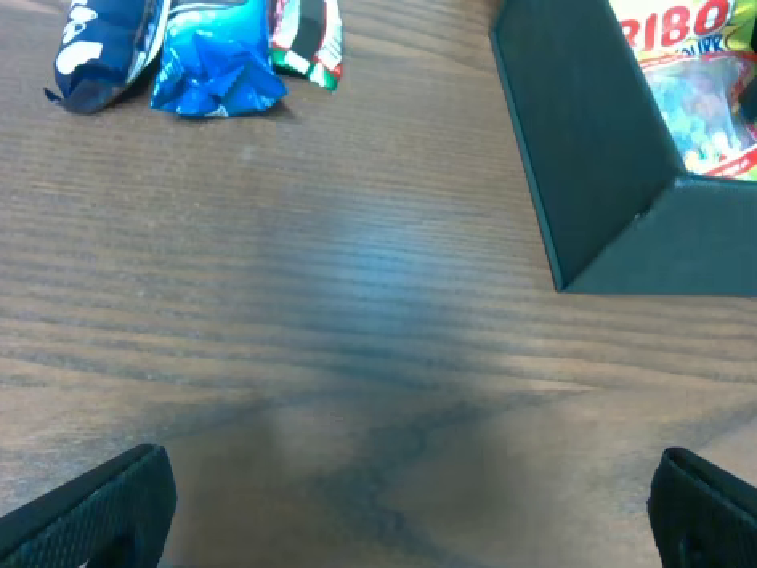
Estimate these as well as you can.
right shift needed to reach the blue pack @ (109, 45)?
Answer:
no
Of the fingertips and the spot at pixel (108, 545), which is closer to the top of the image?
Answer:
the fingertips
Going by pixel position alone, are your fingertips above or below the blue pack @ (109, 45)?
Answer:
below
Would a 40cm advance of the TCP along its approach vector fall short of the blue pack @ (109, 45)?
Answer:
no
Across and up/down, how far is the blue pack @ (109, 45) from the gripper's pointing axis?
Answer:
11.8cm left / 6.9cm up
